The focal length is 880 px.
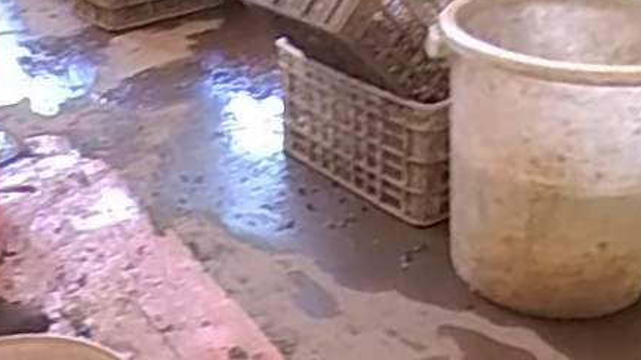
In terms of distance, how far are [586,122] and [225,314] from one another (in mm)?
690

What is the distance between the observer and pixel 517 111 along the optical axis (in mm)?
1430

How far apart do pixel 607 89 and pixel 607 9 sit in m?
0.368

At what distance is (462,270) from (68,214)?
86.7 cm

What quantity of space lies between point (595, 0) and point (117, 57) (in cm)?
169.1

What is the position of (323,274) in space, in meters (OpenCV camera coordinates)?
(0.005, 0.188, 1.738)

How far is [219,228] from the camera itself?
188.4cm

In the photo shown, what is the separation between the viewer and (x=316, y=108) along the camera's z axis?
205.9 cm

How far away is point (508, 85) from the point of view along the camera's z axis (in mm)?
1427

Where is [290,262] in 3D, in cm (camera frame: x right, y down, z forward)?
(-6.0, 16.7, 176.5)

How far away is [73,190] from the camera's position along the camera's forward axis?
1.983m

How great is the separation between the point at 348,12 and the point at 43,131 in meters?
1.072

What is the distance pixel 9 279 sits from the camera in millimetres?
1709

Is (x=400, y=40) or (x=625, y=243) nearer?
(x=625, y=243)

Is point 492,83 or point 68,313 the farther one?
point 68,313

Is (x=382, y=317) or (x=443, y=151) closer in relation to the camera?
(x=382, y=317)

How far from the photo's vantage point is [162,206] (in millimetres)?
1975

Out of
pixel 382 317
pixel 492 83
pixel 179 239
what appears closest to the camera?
pixel 492 83

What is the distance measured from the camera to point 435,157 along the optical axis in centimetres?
183.1

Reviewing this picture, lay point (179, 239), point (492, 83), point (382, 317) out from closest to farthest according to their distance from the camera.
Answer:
point (492, 83)
point (382, 317)
point (179, 239)

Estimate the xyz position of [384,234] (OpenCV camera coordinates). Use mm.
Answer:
(132, 115, 1857)

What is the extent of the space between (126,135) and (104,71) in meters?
0.625

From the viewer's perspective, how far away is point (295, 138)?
85.49 inches
